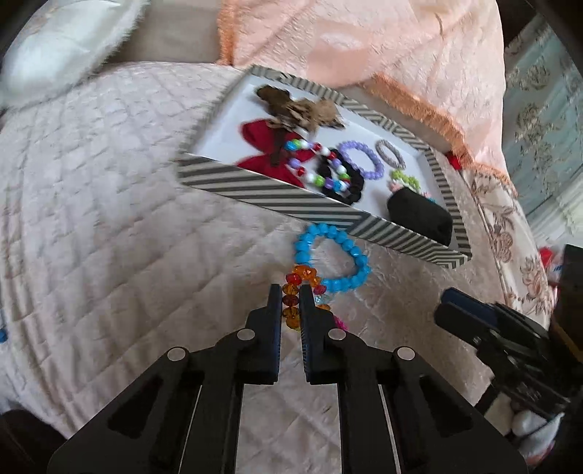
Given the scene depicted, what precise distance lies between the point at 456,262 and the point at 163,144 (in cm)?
35.1

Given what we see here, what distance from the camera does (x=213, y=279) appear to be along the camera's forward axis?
0.141 metres

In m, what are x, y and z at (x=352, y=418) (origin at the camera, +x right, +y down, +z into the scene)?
(0.016, 0.046, 0.042)

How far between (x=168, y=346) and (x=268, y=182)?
125 millimetres

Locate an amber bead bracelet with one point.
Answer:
(290, 291)

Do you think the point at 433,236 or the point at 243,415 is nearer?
the point at 243,415

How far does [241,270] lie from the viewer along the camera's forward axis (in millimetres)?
151

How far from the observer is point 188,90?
0.233 m

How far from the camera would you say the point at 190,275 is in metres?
0.136

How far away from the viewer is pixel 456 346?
18.1 centimetres

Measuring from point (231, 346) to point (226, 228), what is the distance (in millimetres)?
105

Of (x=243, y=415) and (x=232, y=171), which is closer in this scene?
(x=243, y=415)

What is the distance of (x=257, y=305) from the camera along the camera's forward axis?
0.469 ft

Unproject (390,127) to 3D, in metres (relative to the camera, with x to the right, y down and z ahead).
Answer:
(0.167, -0.184, 0.311)

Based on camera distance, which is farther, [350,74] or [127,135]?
[350,74]

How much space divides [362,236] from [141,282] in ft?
0.597

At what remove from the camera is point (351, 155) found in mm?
264

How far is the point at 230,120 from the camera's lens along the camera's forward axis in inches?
8.68
